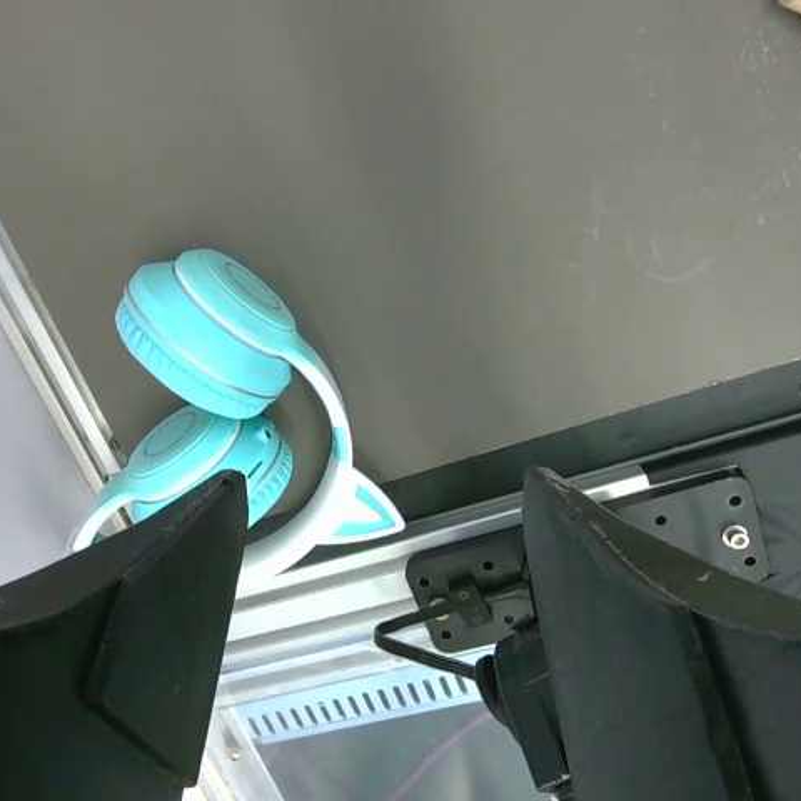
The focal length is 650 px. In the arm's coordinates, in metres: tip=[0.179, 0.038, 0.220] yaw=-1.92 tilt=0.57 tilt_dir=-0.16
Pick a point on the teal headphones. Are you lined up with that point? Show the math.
Teal headphones: at (199, 321)
Where the gripper would land: (433, 317)
Offset right in the picture ~ -0.098 m
Offset up in the picture ~ 0.011 m
Picture right, in the arm's axes = (cos(yaw), sin(yaw)) = (cos(-1.92), sin(-1.92)) = (-0.342, -0.940)
Picture up, in the arm's axes = (-sin(yaw), cos(yaw)) = (0.940, -0.342)
Move = offset right * picture right + offset up * picture up = -0.098 * (-0.342, -0.940) + 0.011 * (0.940, -0.342) = (0.044, 0.088) m
Target = tip + move = (0.179, 0.038) + (0.044, 0.088) = (0.223, 0.126) m
Distance to move = sqrt(0.044**2 + 0.088**2) = 0.098 m
Lined up (within 0.02 m)? 0.098 >= 0.02, so no
